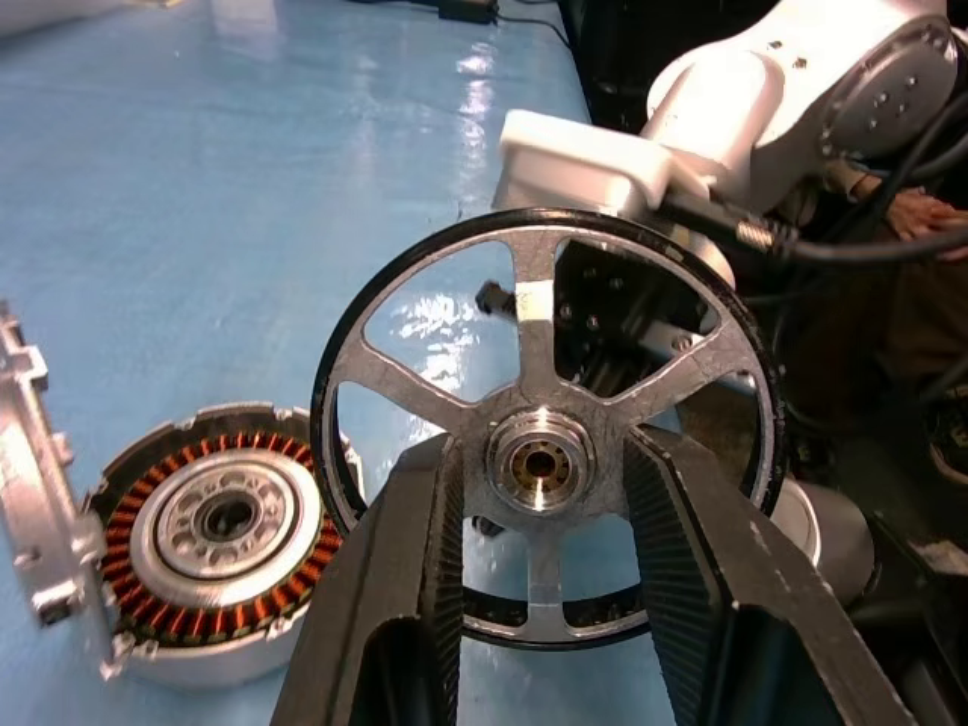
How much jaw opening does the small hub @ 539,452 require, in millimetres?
About 17 mm
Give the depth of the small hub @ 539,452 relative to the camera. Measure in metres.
About 0.101 m
